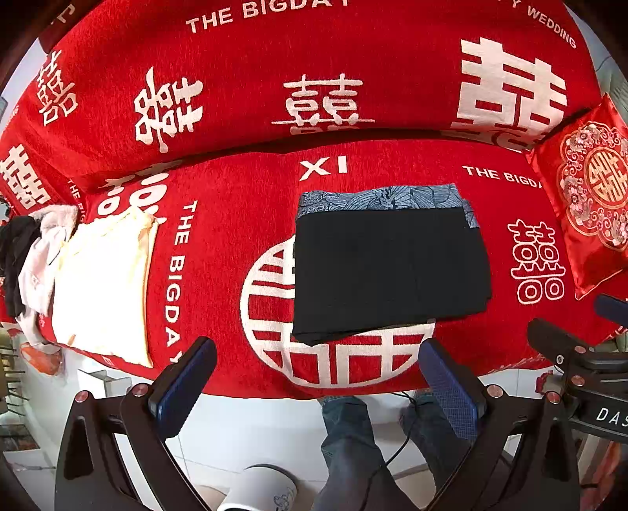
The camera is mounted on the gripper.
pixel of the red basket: Not visible
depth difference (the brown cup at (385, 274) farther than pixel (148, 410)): Not in this picture
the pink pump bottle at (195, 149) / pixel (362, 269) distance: No pink pump bottle in view
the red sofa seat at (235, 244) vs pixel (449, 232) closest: Pixel (449, 232)
